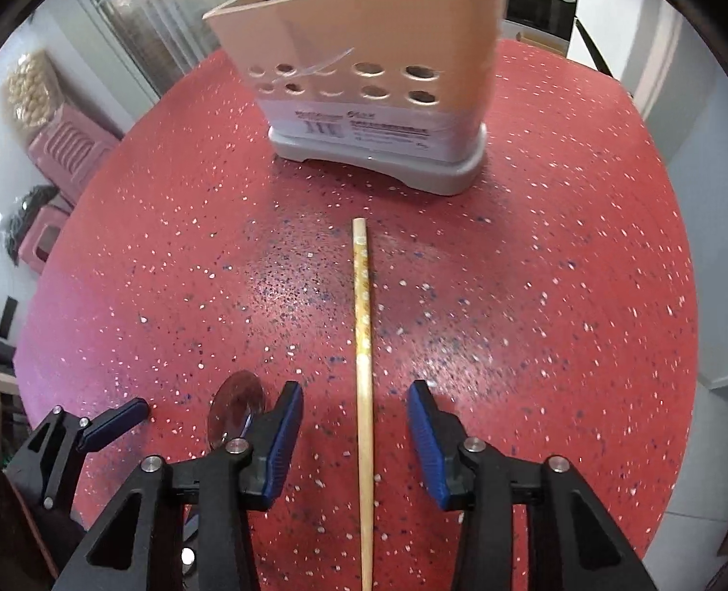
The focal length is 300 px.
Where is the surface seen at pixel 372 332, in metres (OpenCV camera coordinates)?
(0.004, 0.018, 0.144)

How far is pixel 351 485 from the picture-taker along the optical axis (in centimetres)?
11.8

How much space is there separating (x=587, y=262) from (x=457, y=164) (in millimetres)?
97

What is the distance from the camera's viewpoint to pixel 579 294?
0.133 m

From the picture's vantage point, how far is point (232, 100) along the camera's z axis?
266mm

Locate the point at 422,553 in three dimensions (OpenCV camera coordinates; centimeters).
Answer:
(3.0, 12.3, 10.0)

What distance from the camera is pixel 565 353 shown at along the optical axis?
0.125 meters

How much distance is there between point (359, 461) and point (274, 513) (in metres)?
0.056

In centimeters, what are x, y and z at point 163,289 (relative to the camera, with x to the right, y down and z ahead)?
(-14.3, -0.7, 17.8)

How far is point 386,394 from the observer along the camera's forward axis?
0.133 metres

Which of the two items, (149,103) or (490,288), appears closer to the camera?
(490,288)

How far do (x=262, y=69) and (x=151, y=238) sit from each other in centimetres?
16.8

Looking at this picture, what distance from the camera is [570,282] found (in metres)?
0.137

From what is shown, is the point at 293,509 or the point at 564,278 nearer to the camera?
the point at 293,509

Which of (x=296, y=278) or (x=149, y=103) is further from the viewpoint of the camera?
(x=149, y=103)

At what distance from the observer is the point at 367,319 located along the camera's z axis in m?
0.146

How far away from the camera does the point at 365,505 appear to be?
4.41 inches

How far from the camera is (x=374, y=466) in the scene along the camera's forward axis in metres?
0.121

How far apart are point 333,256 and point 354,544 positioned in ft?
0.502

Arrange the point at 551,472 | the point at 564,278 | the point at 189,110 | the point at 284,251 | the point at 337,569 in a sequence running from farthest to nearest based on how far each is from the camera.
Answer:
the point at 189,110 → the point at 284,251 → the point at 564,278 → the point at 337,569 → the point at 551,472

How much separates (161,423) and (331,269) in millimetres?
145

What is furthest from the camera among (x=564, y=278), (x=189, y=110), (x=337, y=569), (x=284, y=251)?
(x=189, y=110)

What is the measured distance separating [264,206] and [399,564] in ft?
0.743
